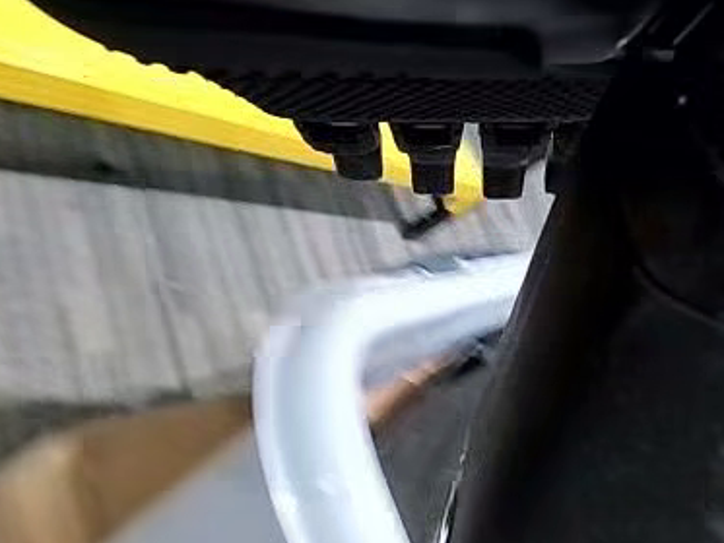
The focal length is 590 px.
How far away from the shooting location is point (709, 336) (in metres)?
0.059

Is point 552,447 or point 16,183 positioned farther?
point 16,183

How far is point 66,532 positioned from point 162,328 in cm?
30.5

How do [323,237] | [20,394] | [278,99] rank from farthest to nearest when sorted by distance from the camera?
[323,237]
[20,394]
[278,99]

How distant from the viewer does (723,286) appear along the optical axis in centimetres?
5.6

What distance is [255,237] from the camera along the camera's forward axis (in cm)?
84.8

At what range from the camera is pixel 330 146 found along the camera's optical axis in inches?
5.08

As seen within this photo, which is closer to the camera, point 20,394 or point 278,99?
point 278,99

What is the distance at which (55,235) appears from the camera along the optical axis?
2.174 ft

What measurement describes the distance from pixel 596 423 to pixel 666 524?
18 millimetres

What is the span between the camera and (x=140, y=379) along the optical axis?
0.658 metres

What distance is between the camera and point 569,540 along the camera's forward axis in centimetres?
8.1

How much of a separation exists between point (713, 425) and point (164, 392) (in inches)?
25.95

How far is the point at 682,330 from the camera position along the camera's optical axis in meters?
0.060

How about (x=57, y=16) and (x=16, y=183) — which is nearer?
(x=57, y=16)

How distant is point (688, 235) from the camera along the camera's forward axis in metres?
0.055

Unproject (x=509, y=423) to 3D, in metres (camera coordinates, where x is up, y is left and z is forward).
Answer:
(-0.021, -0.021, 0.082)

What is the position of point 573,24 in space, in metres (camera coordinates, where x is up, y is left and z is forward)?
(0.024, -0.020, 0.053)

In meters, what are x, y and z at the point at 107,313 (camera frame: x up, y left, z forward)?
(-0.039, 0.248, 0.664)

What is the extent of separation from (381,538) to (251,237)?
68.1 centimetres

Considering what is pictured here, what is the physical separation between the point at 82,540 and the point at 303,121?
38.0cm

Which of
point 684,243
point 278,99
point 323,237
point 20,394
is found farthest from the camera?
point 323,237

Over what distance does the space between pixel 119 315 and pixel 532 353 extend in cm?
65.2
